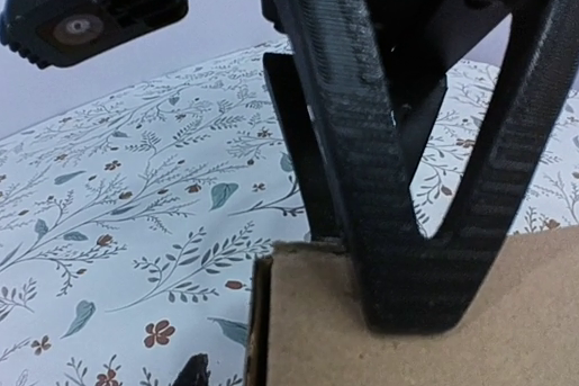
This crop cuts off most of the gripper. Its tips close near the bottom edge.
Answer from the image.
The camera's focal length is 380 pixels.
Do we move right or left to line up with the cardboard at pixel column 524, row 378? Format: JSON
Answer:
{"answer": "right"}
